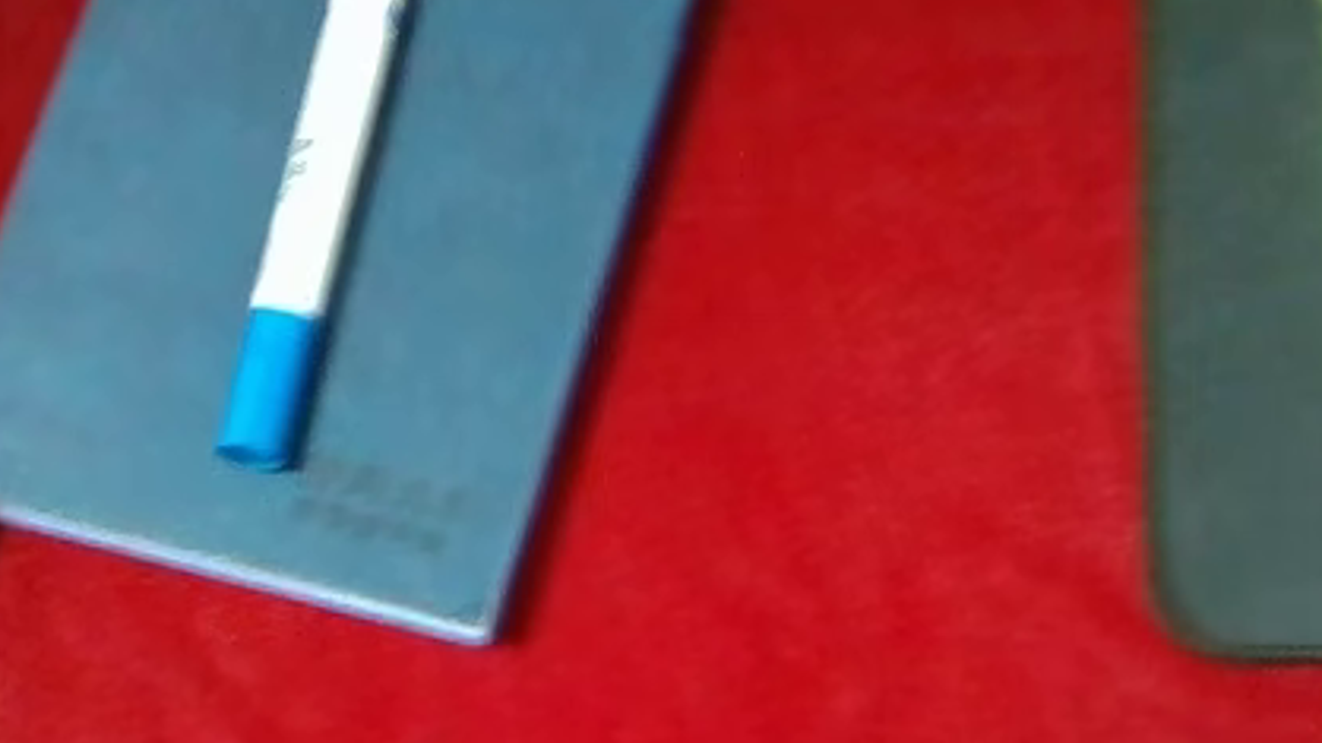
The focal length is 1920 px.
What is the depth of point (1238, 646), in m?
0.462
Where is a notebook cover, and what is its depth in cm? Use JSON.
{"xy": [77, 396], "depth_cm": 47.4}
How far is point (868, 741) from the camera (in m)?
0.466
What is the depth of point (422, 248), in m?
0.476
